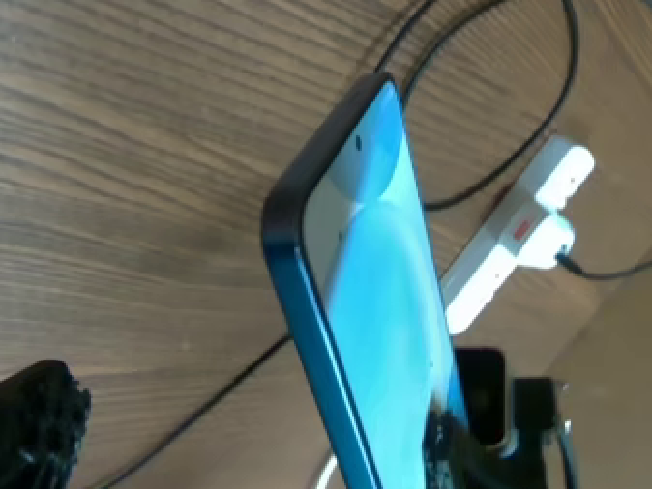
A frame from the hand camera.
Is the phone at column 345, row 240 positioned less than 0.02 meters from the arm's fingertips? No
